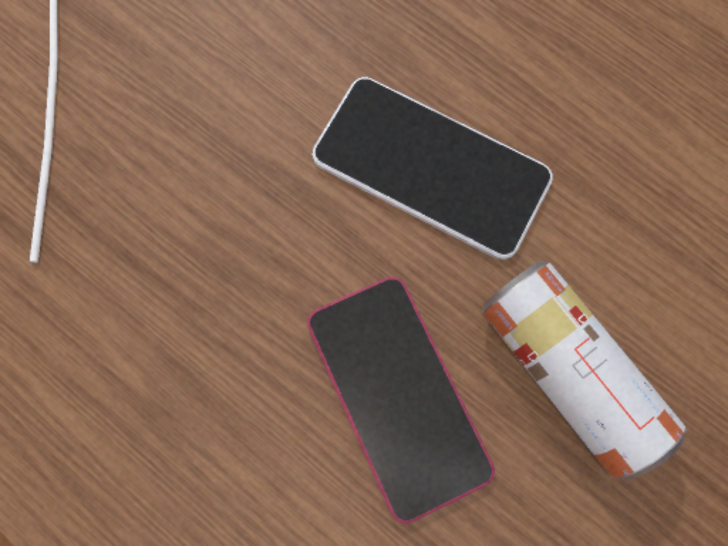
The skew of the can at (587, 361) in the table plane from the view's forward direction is 39°.
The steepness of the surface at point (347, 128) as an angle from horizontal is 0°.
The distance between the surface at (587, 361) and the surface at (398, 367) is 11.7 cm.
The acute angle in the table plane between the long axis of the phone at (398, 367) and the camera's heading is 27°.
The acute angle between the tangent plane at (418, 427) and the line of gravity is 90°.
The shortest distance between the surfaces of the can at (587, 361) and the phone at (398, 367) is 3.7 cm.
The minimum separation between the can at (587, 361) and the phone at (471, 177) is 1.6 cm.
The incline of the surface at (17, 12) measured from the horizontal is 0°.
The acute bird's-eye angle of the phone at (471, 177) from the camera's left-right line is 28°.
